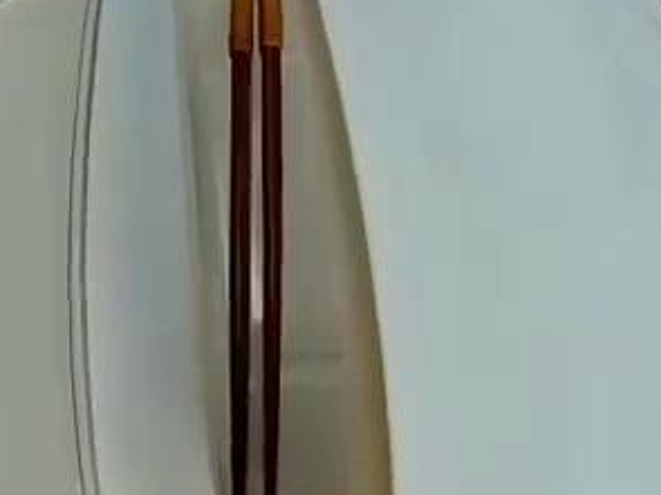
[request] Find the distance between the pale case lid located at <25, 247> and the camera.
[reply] 14.2 centimeters
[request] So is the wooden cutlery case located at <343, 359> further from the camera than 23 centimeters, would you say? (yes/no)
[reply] No
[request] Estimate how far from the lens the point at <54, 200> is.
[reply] 14.7 centimeters
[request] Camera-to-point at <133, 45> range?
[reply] 16.7 centimeters
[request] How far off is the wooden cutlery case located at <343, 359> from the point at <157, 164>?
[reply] 9.2 centimeters
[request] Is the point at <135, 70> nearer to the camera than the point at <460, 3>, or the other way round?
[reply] The point at <135, 70>
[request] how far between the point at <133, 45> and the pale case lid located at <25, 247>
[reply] 9.1 centimeters
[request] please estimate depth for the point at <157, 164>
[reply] 15.7 centimeters
